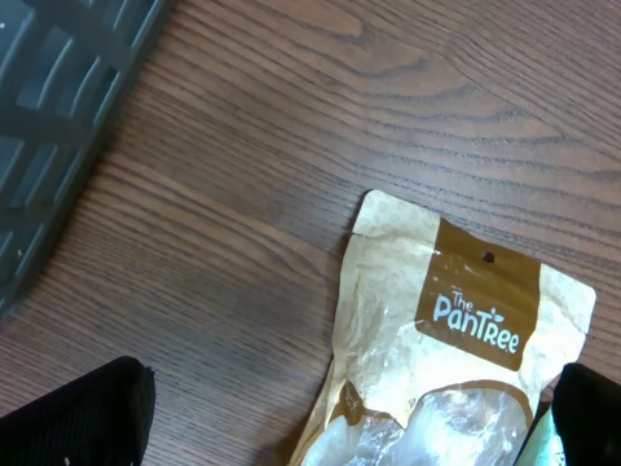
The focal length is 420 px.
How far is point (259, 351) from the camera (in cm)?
23.8
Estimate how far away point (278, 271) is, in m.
0.23
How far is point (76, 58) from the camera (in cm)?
14.8
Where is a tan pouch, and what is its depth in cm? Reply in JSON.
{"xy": [463, 319], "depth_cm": 21.6}
